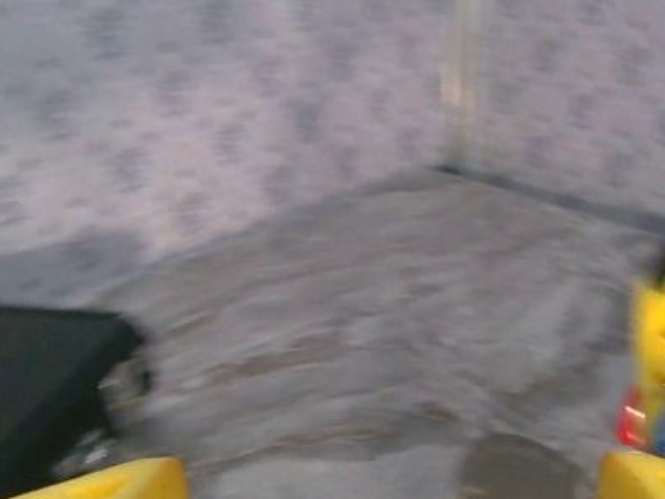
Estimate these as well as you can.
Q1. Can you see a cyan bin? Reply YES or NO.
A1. NO.

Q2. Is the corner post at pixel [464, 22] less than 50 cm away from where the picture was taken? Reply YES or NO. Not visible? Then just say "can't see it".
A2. NO.

